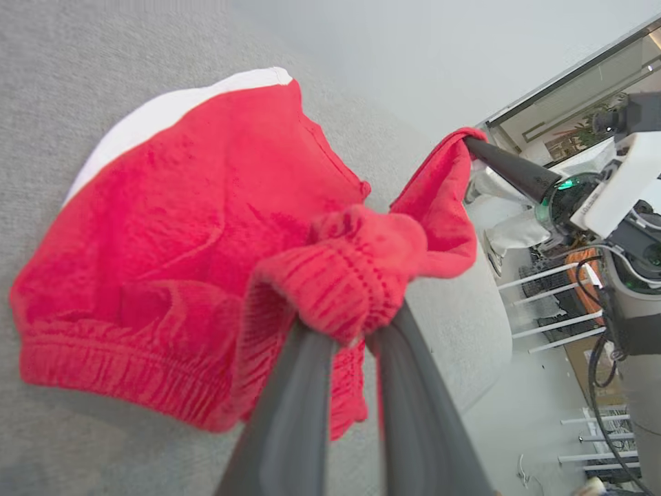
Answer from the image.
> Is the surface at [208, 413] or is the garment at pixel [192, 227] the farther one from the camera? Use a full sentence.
Measured from the camera, the farther of the surface at [208, 413] and the garment at pixel [192, 227] is the garment at pixel [192, 227].
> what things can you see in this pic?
red and white garment, grey table, robot arm, gripper fingers, white rods, cables
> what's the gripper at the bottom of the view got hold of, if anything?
a bunched-up bit of red fabric
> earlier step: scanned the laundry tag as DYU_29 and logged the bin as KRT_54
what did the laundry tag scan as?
DYU_29
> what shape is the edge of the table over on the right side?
it's rounded, curving around at the corner.
